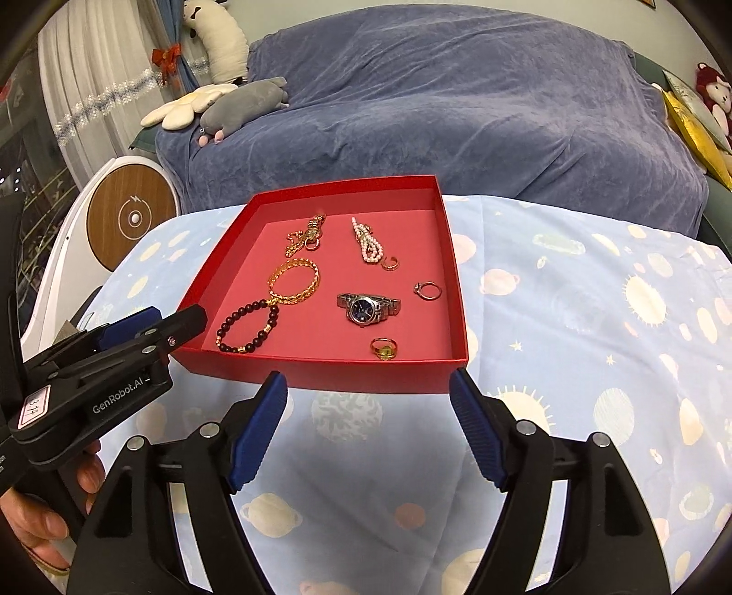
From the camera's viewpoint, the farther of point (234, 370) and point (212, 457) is point (234, 370).
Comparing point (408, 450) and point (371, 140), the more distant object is point (371, 140).
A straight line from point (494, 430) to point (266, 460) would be 16.5 cm long.
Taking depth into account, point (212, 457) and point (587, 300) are 29.3 cm apart.
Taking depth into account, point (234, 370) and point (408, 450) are 13.9 cm apart.
